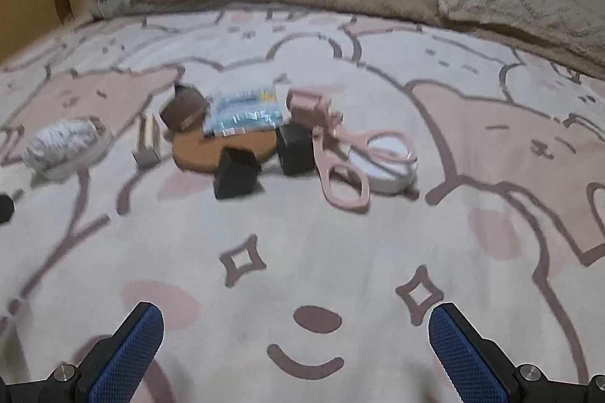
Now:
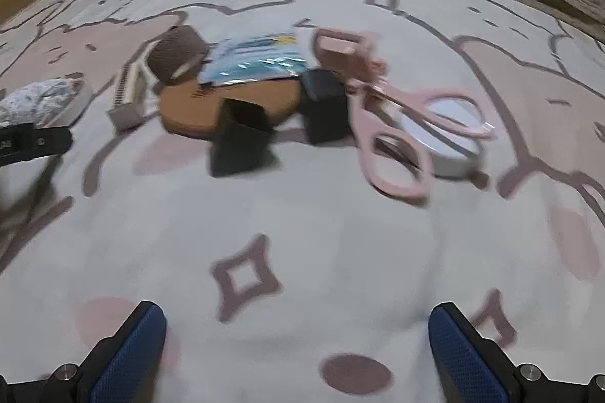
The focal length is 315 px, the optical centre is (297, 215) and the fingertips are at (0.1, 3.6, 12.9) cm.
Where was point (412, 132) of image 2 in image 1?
[357, 163]
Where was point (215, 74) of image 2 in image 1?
[214, 125]
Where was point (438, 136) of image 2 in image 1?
[377, 165]
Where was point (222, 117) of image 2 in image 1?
[222, 159]
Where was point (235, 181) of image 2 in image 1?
[233, 202]
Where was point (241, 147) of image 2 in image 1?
[237, 179]
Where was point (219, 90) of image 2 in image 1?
[219, 138]
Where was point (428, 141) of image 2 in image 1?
[369, 169]
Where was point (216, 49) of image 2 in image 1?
[213, 103]
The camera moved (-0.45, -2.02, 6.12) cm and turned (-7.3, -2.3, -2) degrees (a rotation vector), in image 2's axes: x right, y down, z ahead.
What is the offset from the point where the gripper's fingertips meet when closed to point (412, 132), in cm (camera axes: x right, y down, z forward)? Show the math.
In image 1: (357, 163)
Lens distortion: too large to triangulate
Estimated depth ≈ 14.3 cm
Right of the camera ≈ 5.6 cm
Down from the camera ≈ -4.1 cm
From the fingertips = (right, down, depth) - fingertips = (5.6, -4.1, 14.3) - (0.1, 3.6, 12.9) = (5.5, -7.7, 1.4) cm
Between the fingers? no
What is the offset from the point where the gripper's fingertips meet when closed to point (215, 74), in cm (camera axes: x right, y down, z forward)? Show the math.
In image 1: (214, 125)
Lens distortion: too large to triangulate
Estimated depth ≈ 18.0 cm
Right of the camera ≈ -5.2 cm
Down from the camera ≈ -9.0 cm
From the fingertips = (right, down, depth) - fingertips = (-5.2, -9.0, 18.0) - (0.1, 3.6, 12.9) = (-5.3, -12.6, 5.1) cm
Between the fingers? no
